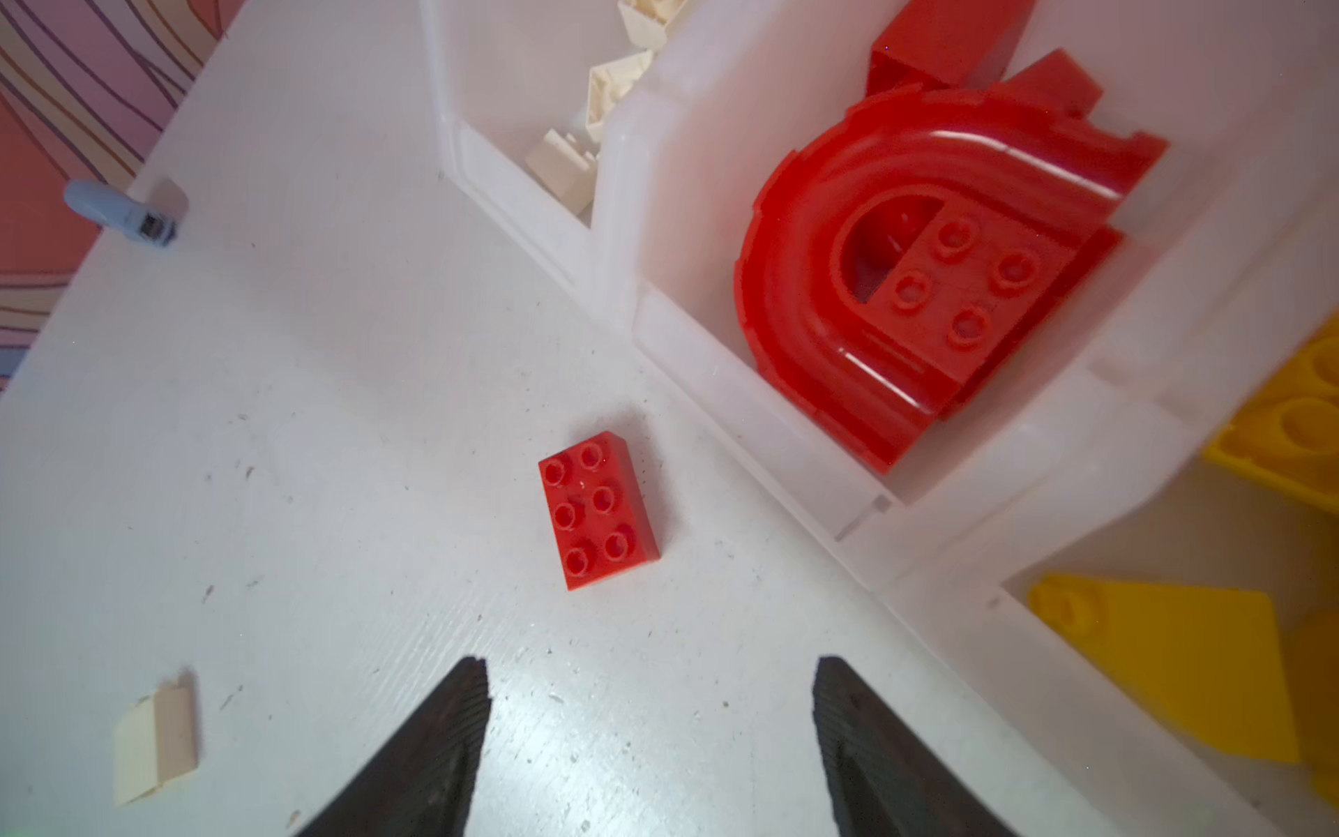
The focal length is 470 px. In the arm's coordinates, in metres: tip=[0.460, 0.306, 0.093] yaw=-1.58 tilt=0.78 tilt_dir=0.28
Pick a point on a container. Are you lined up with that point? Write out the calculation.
Container: at (722, 390)
Where the gripper would land if it went straight down: (710, 630)
Gap right in the picture ≈ 0.012 m
Gap up in the picture ≈ 0.071 m
Picture right, in the arm's axes = (cos(yaw), sin(yaw)) = (cos(-1.58), sin(-1.58)) = (-0.009, -1.000)
Picture up, in the arm's axes = (-sin(yaw), cos(yaw)) = (1.000, -0.009)
Move = gap right × picture right + gap up × picture up = 0.012 × (-0.009, -1.000) + 0.071 × (1.000, -0.009) = (0.071, -0.013) m
Target = tip + move = (0.460, 0.306) + (0.071, -0.013) = (0.531, 0.293) m
Length of the move = √(0.071² + (-0.013)²) = 0.072 m
Lined up (within 0.02 m)? 0.072 ≥ 0.02, so no
